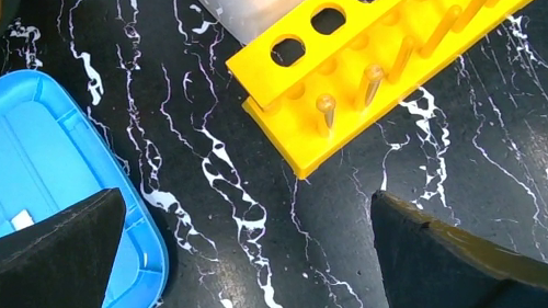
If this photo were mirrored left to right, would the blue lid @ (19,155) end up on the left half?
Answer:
No.
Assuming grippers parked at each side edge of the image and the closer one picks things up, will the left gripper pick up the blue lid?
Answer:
Yes.
